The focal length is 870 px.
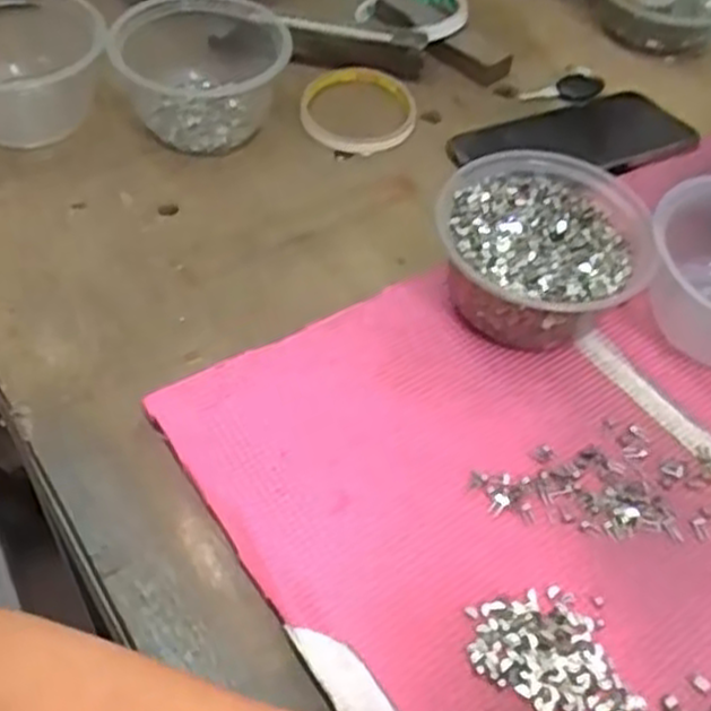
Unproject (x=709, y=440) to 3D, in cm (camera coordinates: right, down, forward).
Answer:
(18.4, 4.4, 45.6)

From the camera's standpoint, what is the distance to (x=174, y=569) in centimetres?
39.8

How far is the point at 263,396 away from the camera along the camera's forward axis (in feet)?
1.468

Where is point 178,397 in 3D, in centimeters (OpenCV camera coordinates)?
(-9.1, 2.2, 44.3)

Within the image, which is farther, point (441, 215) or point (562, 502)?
point (441, 215)

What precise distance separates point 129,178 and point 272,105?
0.112 m

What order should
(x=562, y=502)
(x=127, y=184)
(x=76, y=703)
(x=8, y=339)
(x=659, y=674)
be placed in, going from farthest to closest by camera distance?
(x=127, y=184) > (x=8, y=339) > (x=562, y=502) > (x=659, y=674) > (x=76, y=703)

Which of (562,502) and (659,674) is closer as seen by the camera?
(659,674)

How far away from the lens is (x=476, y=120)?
63.7 centimetres

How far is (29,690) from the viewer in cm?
26.9

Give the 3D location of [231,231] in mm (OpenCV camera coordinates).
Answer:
(-76, -76, 531)

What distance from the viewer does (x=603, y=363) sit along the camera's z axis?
0.482 m

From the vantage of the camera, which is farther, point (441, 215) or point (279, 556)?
point (441, 215)

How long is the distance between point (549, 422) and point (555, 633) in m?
0.115

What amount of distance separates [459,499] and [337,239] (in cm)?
19.6

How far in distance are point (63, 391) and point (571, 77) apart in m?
0.448

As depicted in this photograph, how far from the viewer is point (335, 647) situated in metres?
0.369

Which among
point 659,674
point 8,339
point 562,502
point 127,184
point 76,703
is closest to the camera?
point 76,703

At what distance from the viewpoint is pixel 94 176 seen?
55.7cm

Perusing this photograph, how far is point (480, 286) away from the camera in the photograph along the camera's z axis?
1.470ft

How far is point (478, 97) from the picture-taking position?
0.654 metres

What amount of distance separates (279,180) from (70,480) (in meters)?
0.240
